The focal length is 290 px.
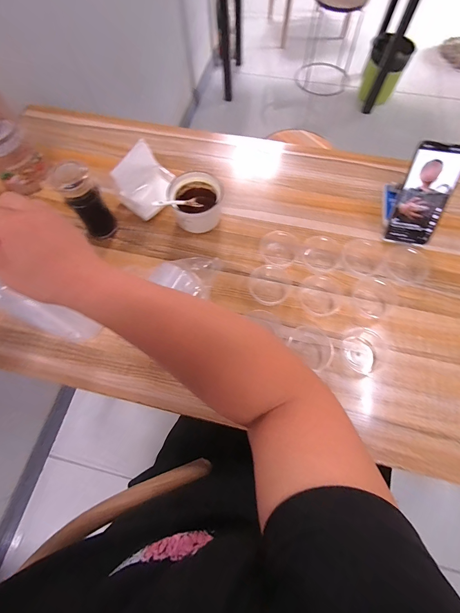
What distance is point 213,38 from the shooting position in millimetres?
1732

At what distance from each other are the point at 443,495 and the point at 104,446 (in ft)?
3.89

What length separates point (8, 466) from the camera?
36.04 inches

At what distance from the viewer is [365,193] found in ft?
1.89

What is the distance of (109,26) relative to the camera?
1035 millimetres

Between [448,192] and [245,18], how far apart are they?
8.252 ft

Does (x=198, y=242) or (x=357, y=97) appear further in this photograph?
(x=357, y=97)

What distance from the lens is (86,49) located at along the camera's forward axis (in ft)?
3.25

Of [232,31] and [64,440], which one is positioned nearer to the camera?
[64,440]

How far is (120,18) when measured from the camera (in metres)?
1.06

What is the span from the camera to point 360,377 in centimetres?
44.2

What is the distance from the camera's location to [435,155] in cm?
44.7

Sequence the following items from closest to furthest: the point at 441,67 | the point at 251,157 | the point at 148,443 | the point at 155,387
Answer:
the point at 155,387
the point at 251,157
the point at 148,443
the point at 441,67

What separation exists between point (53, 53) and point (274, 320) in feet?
3.58

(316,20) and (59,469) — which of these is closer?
(59,469)

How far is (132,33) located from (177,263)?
127.7 cm

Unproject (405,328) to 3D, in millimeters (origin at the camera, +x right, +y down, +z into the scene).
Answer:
(285, 35, 470)

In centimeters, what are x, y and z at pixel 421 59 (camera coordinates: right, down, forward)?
(129.0, -166.9, 187.9)

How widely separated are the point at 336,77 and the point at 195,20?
888 millimetres

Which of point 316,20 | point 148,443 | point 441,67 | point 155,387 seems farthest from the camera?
point 441,67

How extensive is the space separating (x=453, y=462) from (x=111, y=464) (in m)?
1.00

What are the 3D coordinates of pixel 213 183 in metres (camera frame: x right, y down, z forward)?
(-0.031, -0.229, 0.529)

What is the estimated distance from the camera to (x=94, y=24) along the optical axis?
0.98 m
